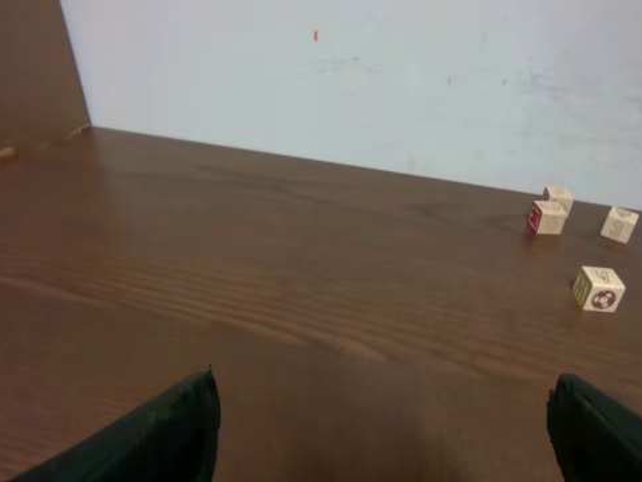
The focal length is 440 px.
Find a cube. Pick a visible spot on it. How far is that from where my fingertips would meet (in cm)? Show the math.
Where the fingertips would meet: pixel (382, 396), depth ≈ 9.5 cm
Cube: pixel (598, 288), depth ≈ 38.2 cm
Forward = object depth − fingertip depth = 38.2 − 9.5 = 28.7 cm
Right of the fingertips ≈ 18.8 cm
Down from the fingertips ≈ 0.7 cm
Straight-line distance = √(forward² + right² + down²) = √(28.7² + 18.8² + 0.7²) = 34.3 cm
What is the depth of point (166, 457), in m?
0.074
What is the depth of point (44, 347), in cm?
30.2
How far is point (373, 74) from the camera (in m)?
0.561
